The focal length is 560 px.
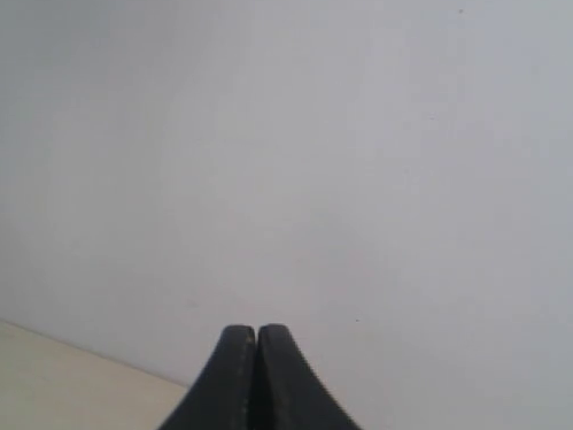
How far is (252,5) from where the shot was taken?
2.223 ft

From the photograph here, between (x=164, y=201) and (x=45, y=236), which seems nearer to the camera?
(x=164, y=201)

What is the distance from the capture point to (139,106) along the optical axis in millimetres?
762

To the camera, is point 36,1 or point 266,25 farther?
point 36,1

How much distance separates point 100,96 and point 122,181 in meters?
0.122

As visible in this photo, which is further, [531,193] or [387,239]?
[387,239]

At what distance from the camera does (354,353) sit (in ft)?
2.323

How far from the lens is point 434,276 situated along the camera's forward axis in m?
0.655

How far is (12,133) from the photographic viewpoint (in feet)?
2.791

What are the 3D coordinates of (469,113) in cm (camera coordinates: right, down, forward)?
(19.2, -10.7, 61.3)

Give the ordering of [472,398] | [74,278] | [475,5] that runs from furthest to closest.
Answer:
[74,278], [472,398], [475,5]

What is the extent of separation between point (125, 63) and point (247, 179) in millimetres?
235

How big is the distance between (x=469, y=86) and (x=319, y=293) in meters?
0.295

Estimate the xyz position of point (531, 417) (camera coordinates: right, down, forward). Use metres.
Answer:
(0.265, 0.220, 0.641)

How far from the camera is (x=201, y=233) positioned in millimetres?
762

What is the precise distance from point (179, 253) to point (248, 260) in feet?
0.347

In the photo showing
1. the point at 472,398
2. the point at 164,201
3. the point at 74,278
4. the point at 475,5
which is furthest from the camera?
the point at 74,278

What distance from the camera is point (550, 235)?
23.78 inches

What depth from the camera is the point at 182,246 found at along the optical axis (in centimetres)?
77.6

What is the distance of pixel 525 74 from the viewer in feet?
1.927

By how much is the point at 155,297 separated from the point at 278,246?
211 millimetres

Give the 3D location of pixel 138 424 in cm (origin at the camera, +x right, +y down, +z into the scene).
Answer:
(-18.4, 26.0, 69.9)

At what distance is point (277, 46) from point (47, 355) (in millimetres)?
556
